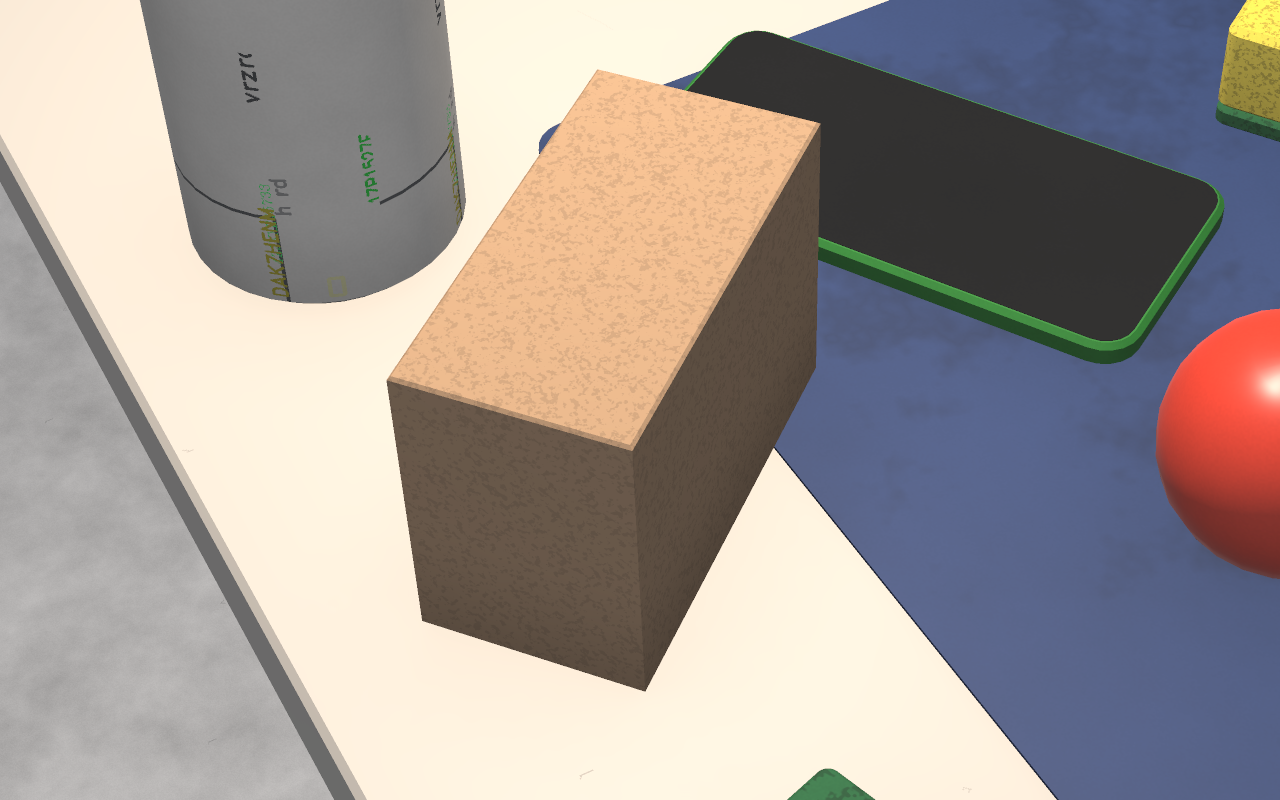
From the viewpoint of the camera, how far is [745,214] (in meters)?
0.614

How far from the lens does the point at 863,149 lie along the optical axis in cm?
74.7

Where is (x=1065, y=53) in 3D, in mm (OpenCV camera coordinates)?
(128, -104, 786)

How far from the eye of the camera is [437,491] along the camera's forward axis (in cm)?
60.2

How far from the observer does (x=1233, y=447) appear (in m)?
0.606

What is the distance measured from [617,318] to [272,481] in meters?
0.131

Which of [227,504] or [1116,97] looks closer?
[227,504]

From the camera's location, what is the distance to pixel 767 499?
667 millimetres

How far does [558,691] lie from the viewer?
0.627 m

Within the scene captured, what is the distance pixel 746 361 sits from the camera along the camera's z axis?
2.069 feet

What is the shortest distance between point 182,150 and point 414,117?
64 mm

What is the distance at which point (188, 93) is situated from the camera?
2.212 ft

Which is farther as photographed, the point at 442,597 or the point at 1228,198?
the point at 1228,198

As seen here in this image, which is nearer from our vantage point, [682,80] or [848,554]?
[848,554]

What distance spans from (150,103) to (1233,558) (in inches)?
13.94

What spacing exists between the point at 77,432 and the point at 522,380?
1333 mm

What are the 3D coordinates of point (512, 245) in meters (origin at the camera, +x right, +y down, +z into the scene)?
(-0.030, -0.036, 0.609)
